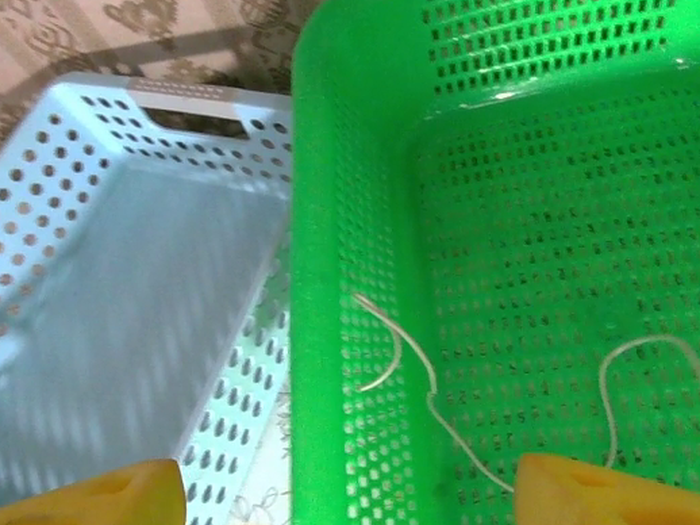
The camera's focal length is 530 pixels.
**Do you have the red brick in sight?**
No

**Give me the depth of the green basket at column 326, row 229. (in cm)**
22.3 cm

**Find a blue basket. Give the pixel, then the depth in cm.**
column 110, row 269, 36.1 cm

